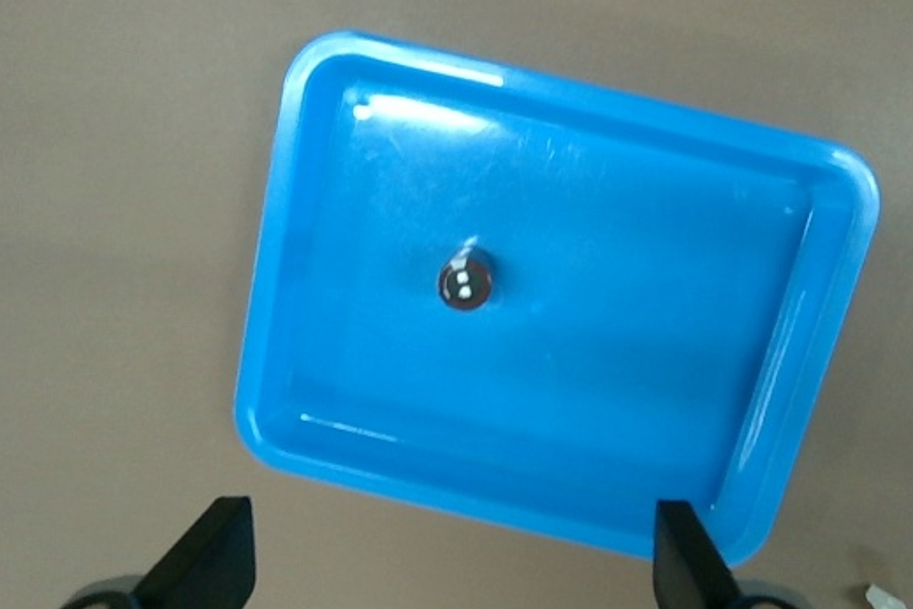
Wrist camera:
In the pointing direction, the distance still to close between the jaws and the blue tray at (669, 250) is 24.8 centimetres.
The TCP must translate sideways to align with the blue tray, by 11.3 centimetres to the right.
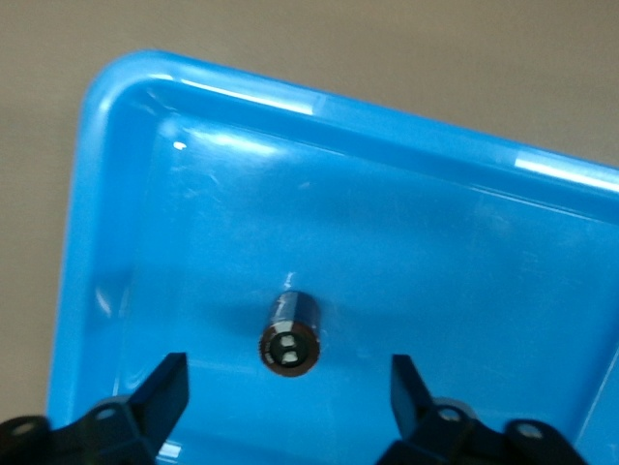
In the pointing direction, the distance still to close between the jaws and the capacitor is 1.5 centimetres.
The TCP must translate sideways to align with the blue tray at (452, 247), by 8.8 centimetres to the right.
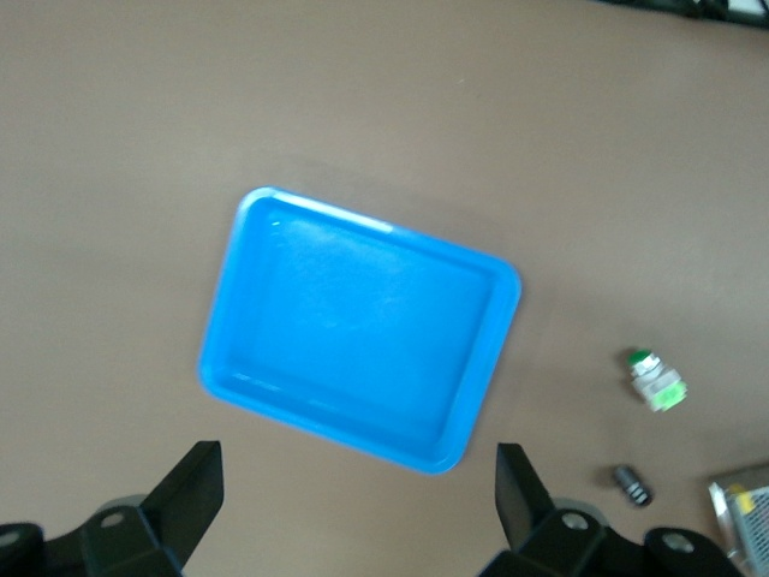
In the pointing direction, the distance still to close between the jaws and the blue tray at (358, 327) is 39.9 centimetres.
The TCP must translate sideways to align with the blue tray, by 2.6 centimetres to the left.
